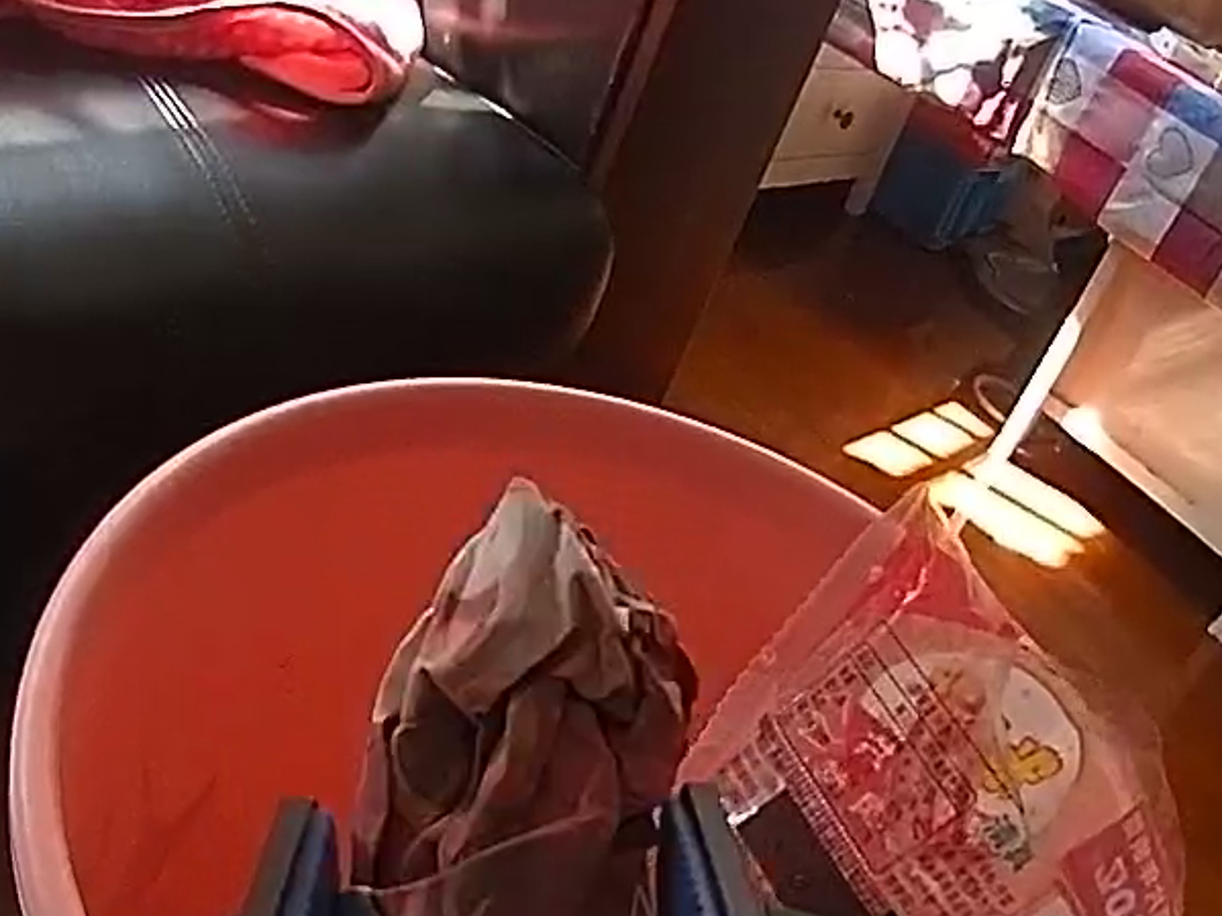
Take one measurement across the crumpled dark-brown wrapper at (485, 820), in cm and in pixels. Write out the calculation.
Physical span ≈ 2.9 cm
Endpoints: (351, 804), (657, 841)
Span in pixels = √((657 - 351)² + (841 - 804)²) = 308 px
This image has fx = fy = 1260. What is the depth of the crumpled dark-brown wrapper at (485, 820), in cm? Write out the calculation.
Depth = focal length · physical span / span in pixels = 1260 · 2.9 / 308 = 11.9 cm
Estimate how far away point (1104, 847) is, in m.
0.162
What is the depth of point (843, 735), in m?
0.176
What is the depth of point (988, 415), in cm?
158.6
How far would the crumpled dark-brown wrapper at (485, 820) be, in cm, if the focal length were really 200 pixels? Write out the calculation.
Depth = focal length · physical span / span in pixels = 200 · 2.9 / 308 = 1.9 cm
